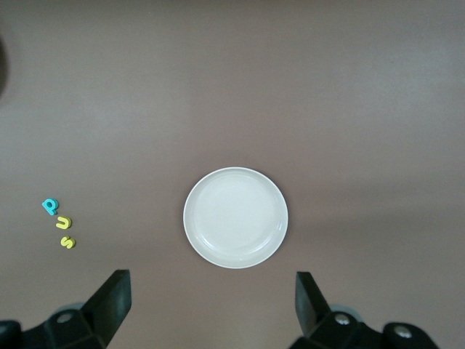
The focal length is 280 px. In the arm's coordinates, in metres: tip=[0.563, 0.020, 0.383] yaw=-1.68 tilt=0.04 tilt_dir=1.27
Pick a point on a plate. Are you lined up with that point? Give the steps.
Plate: at (235, 209)
Going straight down, the gripper lands at: (235, 185)
Offset right in the image ≈ -0.001 m
Offset up in the image ≈ -0.047 m
Image right, in the arm's axes = (cos(yaw), sin(yaw)) = (cos(-1.68), sin(-1.68)) = (-0.109, -0.994)
Image up, in the arm's axes = (-sin(yaw), cos(yaw)) = (0.994, -0.109)
Move = offset right × image right + offset up × image up = -0.001 × (-0.109, -0.994) + (-0.047) × (0.994, -0.109) = (-0.047, 0.006) m
New position = tip + move = (0.563, 0.020) + (-0.047, 0.006) = (0.516, 0.026) m
Distance to move = √((-0.047)² + 0.006²) = 0.047 m
Lined up (within 0.02 m)? 0.047 ≥ 0.02, so no
